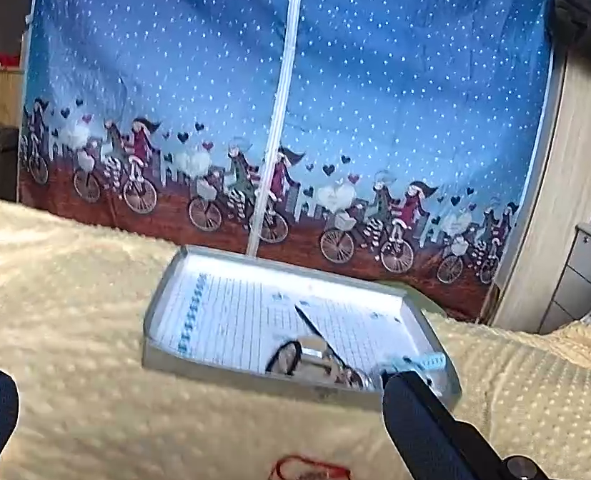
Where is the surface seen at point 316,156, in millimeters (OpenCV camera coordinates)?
(59, -213, 1118)

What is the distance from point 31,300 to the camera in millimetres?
410

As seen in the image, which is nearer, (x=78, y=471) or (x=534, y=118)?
(x=78, y=471)

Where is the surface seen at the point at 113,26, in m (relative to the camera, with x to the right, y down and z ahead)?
(-0.468, -0.593, 1.027)

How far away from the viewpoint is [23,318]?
366 mm

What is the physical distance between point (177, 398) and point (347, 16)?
39.34 inches

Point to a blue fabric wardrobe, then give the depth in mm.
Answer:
(279, 73), 1074 mm

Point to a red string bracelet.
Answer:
(309, 471)

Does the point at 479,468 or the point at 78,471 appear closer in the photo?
the point at 479,468

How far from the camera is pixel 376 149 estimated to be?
1.117 meters

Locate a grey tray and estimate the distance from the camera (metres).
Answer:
(179,323), 0.485 metres

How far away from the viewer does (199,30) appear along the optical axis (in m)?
1.041

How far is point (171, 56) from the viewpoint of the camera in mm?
1054

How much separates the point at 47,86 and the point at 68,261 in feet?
2.793

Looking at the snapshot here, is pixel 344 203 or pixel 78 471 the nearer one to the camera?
pixel 78 471

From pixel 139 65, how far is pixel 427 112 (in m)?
0.770

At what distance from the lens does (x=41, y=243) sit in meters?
0.544

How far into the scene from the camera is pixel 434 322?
65.5cm

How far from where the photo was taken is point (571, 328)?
860 mm

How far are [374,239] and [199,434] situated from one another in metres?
0.926
